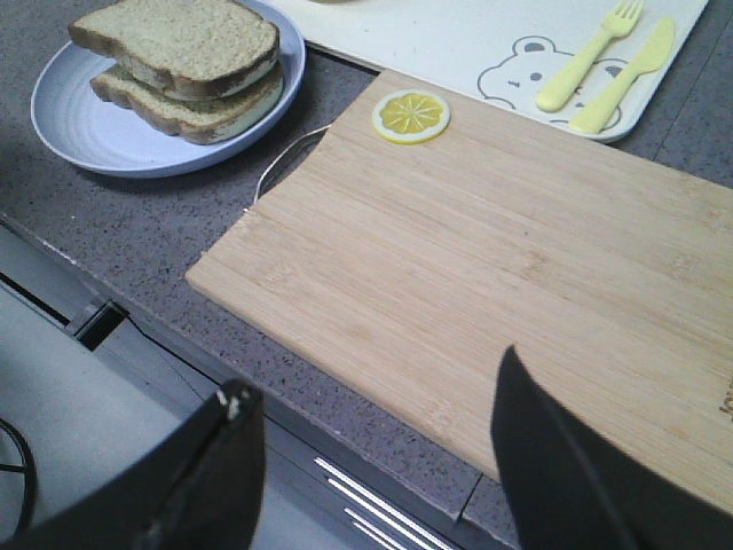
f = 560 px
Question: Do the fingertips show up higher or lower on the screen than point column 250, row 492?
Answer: higher

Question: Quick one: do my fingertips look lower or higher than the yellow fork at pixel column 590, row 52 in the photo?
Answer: lower

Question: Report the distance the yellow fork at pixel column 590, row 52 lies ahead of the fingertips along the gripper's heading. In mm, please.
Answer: ~399 millimeters

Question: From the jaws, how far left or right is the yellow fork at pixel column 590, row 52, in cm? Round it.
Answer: 18 centimeters right

